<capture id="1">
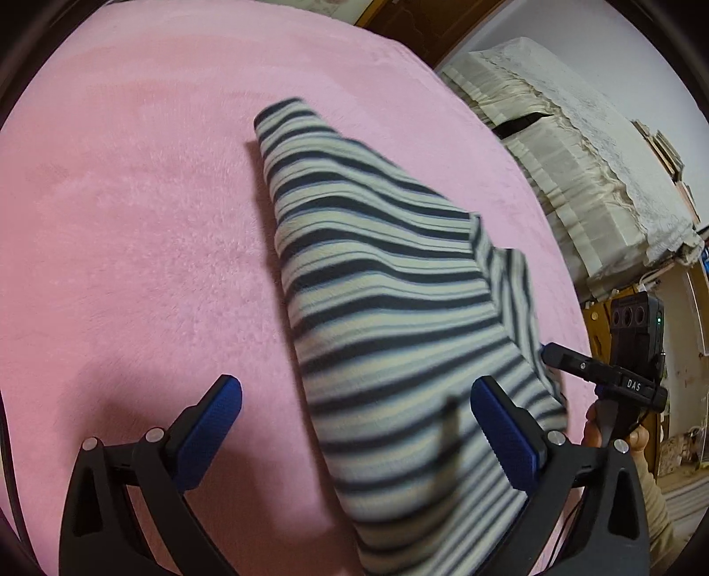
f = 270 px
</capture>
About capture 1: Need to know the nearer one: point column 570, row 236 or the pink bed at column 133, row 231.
Comparing point column 570, row 236 with the pink bed at column 133, row 231, the nearer to the camera is the pink bed at column 133, row 231.

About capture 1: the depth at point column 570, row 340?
Point column 570, row 340 sits 309 mm from the camera.

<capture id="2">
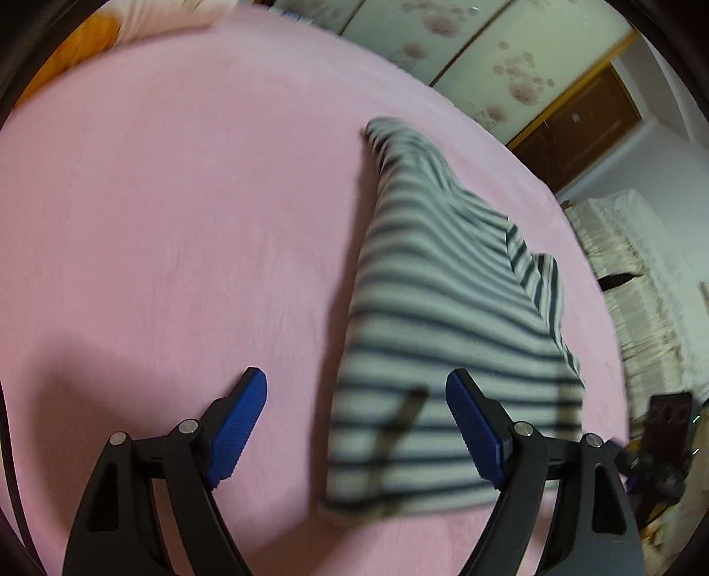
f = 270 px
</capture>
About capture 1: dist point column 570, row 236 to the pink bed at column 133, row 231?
The vector from point column 570, row 236 to the pink bed at column 133, row 231 has a length of 1179 mm.

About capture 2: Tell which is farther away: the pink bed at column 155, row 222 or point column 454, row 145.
Depth comparison of the pink bed at column 155, row 222 and point column 454, row 145: the farther is point column 454, row 145.

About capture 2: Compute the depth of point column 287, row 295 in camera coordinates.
From the lens, point column 287, row 295 is about 136 mm away.

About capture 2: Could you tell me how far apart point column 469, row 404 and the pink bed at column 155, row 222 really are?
The estimated distance from the pink bed at column 155, row 222 to point column 469, row 404 is 172 mm.

